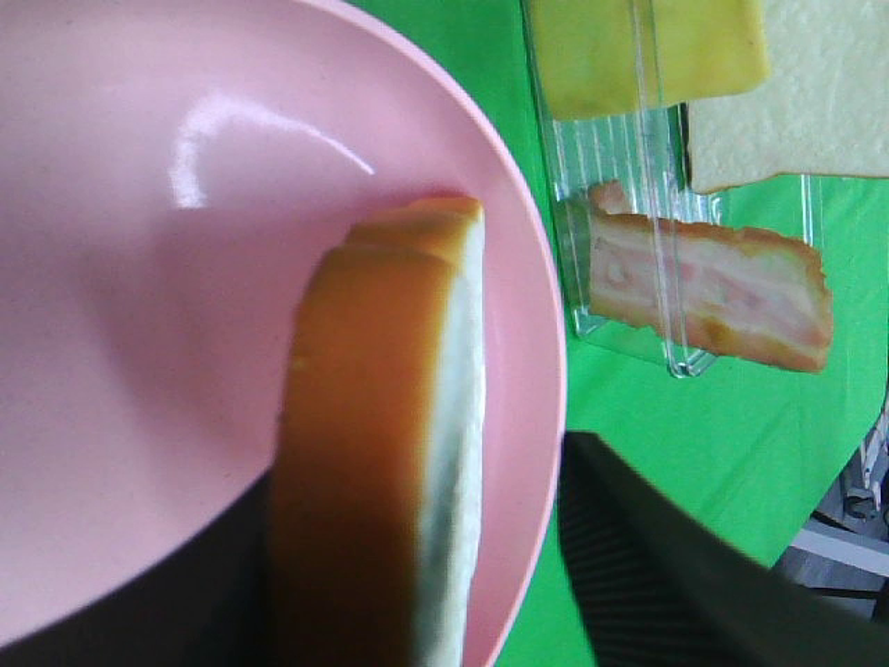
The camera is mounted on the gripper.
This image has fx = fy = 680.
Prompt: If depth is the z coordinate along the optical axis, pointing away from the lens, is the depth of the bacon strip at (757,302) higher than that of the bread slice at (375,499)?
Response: Yes

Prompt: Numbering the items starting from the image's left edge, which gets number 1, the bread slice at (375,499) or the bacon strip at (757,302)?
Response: The bread slice

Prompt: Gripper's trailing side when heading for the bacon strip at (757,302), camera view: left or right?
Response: Left

